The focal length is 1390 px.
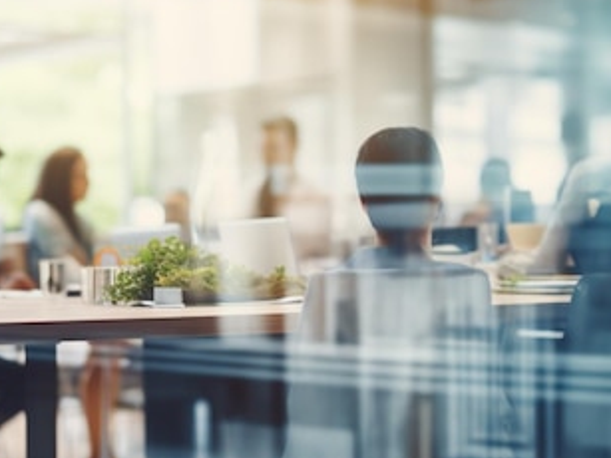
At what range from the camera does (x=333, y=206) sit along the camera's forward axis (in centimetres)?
659

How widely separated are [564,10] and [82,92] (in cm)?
348

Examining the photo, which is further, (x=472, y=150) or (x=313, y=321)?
(x=472, y=150)

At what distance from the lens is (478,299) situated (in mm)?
2459

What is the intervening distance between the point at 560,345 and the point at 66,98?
6575mm

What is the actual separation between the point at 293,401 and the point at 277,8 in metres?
5.95

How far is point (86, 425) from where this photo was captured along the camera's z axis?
5.11 meters

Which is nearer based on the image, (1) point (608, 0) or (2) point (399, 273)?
(2) point (399, 273)

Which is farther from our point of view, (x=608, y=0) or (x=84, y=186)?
(x=608, y=0)

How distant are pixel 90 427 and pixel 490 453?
259 cm

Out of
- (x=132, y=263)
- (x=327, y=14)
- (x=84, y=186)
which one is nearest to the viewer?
(x=132, y=263)

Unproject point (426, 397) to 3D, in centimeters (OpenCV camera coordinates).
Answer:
(24, 33, 274)

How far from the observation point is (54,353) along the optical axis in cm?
288

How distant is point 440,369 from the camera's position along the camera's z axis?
8.73 feet

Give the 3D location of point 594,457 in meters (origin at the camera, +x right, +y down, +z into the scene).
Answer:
(0.54, 0.43, 2.66)

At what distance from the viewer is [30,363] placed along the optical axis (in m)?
2.96

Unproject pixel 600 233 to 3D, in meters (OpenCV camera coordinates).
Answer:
(0.77, 0.01, 3.71)

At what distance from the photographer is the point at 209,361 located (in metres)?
4.63

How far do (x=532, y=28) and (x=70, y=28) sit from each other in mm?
3300

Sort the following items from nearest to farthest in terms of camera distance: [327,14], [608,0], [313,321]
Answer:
[313,321], [608,0], [327,14]

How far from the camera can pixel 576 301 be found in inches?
102

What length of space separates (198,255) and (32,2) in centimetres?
632

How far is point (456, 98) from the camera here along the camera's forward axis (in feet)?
23.5
